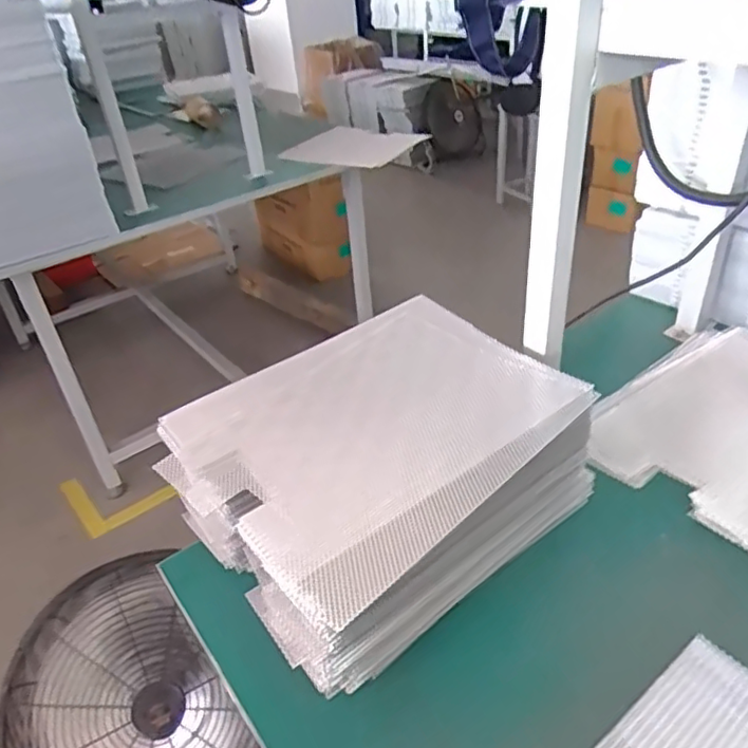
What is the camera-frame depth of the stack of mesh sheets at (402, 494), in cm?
63.5
